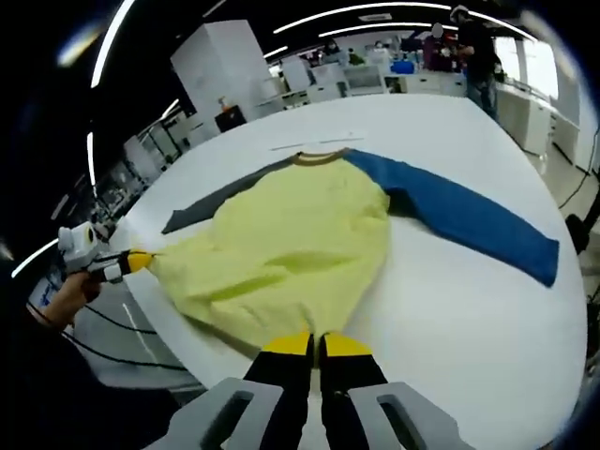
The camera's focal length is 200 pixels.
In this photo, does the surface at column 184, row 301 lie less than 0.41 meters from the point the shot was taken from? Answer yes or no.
Yes
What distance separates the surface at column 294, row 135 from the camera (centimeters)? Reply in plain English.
In this image, the depth of the surface at column 294, row 135 is roughly 59.8 centimeters.
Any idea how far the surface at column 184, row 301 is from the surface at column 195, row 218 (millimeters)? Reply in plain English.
The 3D distance between the surface at column 184, row 301 and the surface at column 195, row 218 comes to 300 millimeters.
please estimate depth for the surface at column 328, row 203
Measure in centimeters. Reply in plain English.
Relative to the camera, the surface at column 328, row 203 sits at a depth of 29.4 centimeters.
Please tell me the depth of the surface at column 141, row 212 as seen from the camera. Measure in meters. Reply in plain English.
The depth of the surface at column 141, row 212 is 0.847 meters.
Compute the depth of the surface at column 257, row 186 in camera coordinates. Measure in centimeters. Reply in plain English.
In camera coordinates, the surface at column 257, row 186 has a depth of 40.8 centimeters.
